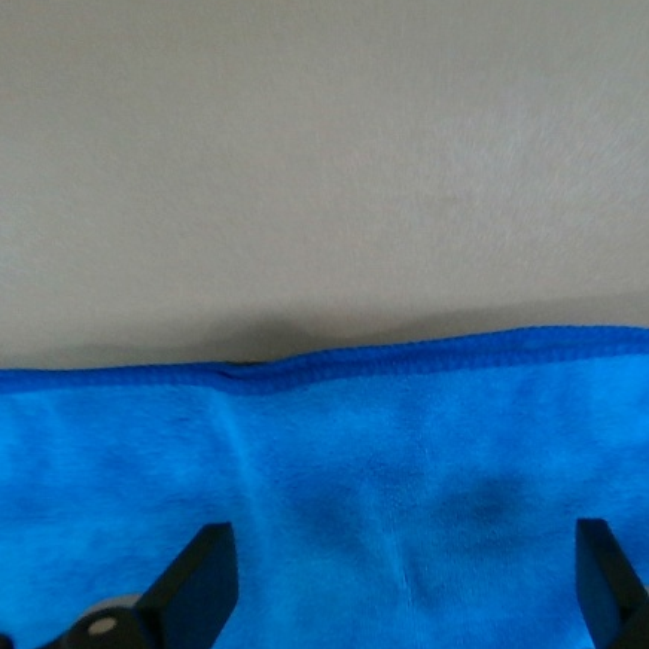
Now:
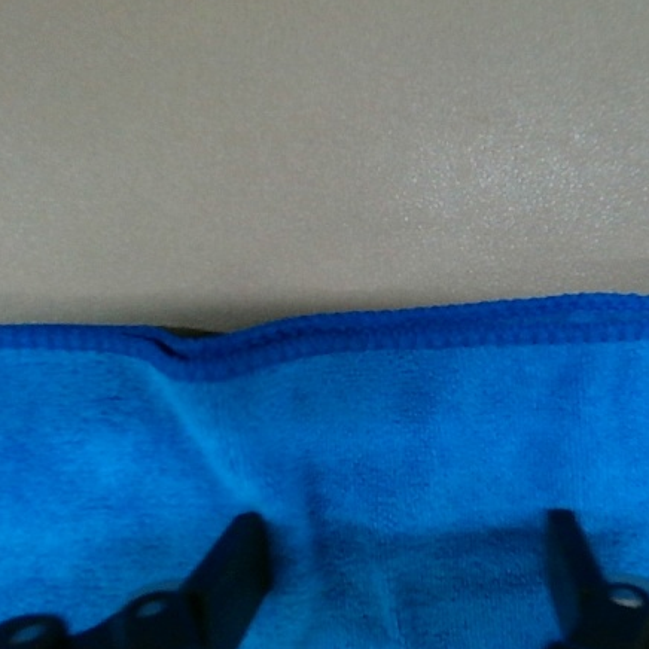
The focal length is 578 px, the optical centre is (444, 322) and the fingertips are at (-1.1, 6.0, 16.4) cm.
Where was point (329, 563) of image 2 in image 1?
[350, 536]
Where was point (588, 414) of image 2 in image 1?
[540, 417]
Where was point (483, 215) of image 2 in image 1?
[455, 269]
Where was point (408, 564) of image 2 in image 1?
[411, 534]
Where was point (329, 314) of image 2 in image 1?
[344, 349]
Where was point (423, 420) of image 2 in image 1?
[417, 426]
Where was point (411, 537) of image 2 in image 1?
[412, 514]
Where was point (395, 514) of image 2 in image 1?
[399, 497]
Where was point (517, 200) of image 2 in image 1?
[480, 257]
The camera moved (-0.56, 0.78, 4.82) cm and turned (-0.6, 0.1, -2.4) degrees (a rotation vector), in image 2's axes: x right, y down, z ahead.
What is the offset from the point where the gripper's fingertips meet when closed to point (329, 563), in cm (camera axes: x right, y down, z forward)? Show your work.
In image 1: (350, 536)
Lens distortion: small
Without the rotation = (350, 536) rotated by (0.6, -0.1, 2.4) degrees = (341, 525)
Disparity in y = 525 - 563 = -38 px
Pixels from centre = 525 - 322 = 203 px
Depth = (focal length * move down - pixels from centre * move ahead) / disparity = (578 * 0.78 - 203 * 4.82) / (-38) = (450.84 - 978.46) / (-38) = -527.62 / (-38) = 13.9 cm
Right of the camera = (x - centre x) * depth / focal length = (329 - 444) * 13.9 / 578 = -2.8 cm
Down from the camera = (y - centre y) * depth / focal length = (563 - 322) * 13.9 / 578 = 5.8 cm
Offset = (right, down, depth) - fingertips = (-2.8, 5.8, 13.9) - (-1.1, 6.0, 16.4) = (-1.7, -0.2, -2.5) cm
Between the fingers? yes
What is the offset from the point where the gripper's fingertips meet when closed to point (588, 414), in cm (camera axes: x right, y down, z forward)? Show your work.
In image 1: (540, 417)
Lens distortion: small
Without the rotation = (540, 417) rotated by (0.6, -0.1, 2.4) degrees = (535, 415)
Disparity in x = 535 - 588 = -53 px
Pixels from centre = 535 - 444 = 91 px
Depth = (focal length * move right - pixels from centre * move ahead) / disparity = (578 * (-0.56) - 91 * 4.82) / (-53) = (-323.68 - 438.62) / (-53) = -762.3 / (-53) = 14.4 cm
Right of the camera = (x - centre x) * depth / focal length = (588 - 444) * 14.4 / 578 = 3.6 cm
Down from the camera = (y - centre y) * depth / focal length = (414 - 322) * 14.4 / 578 = 2.3 cm
Offset = (right, down, depth) - fingertips = (3.6, 2.3, 14.4) - (-1.1, 6.0, 16.4) = (4.7, -3.7, -2.0) cm
Between the fingers? no
